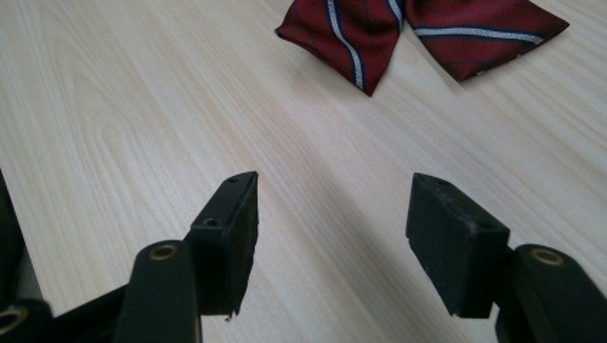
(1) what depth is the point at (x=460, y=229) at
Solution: Approx. 7.1 cm
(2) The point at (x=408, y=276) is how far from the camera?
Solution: Approx. 14.0 cm
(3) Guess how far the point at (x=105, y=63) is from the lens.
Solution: Approx. 21.1 cm
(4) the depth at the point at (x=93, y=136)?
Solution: Approx. 19.4 cm
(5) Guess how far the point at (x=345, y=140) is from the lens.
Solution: Approx. 16.5 cm
